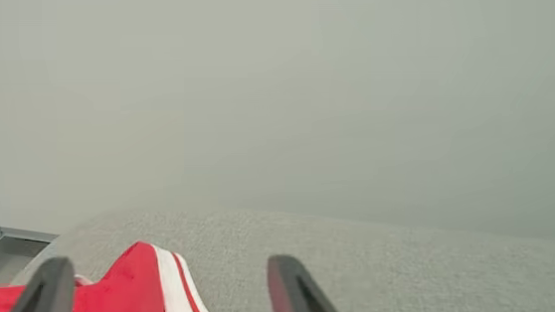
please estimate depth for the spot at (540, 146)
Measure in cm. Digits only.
67.5
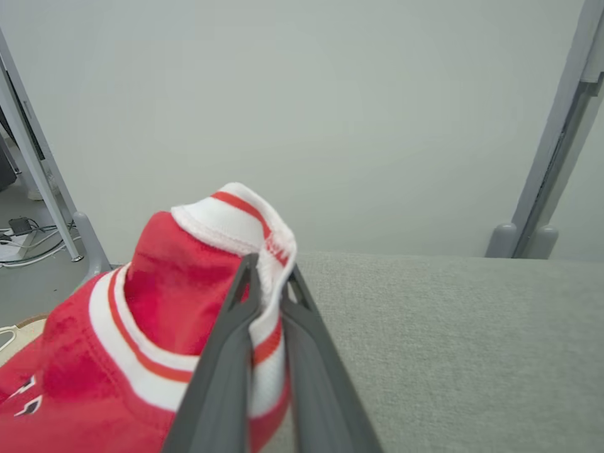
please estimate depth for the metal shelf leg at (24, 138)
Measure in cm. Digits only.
80.2
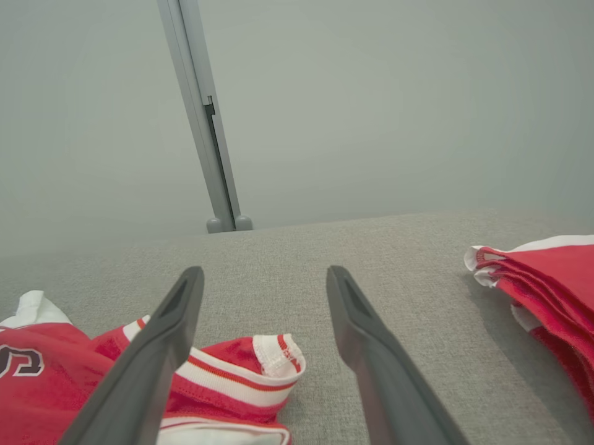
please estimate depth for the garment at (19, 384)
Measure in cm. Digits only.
14.8
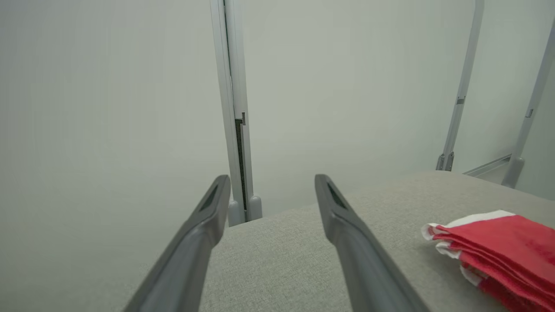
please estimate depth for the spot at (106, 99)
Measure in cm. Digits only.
45.2
